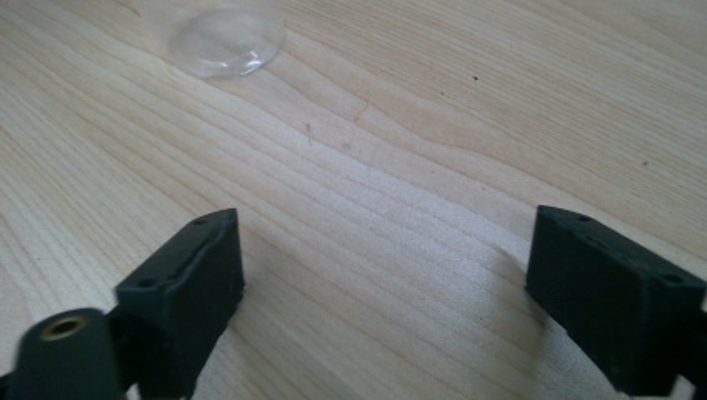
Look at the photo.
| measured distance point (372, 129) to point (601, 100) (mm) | 87 |
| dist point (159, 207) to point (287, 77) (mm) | 67 |
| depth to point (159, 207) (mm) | 114 |
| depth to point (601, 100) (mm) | 134 |
